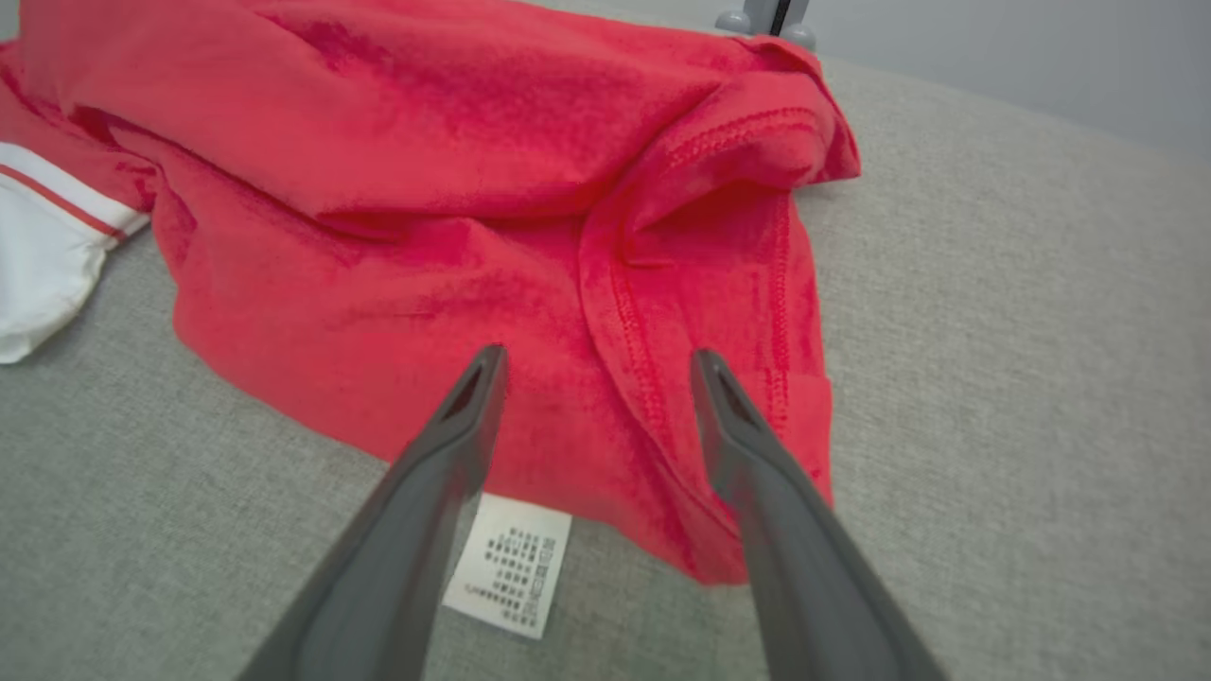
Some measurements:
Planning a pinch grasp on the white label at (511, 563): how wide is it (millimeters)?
25 millimeters
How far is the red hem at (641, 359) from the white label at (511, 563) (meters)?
0.064 meters
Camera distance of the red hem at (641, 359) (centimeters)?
13.5 centimeters
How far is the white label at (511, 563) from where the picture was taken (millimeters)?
117 millimeters
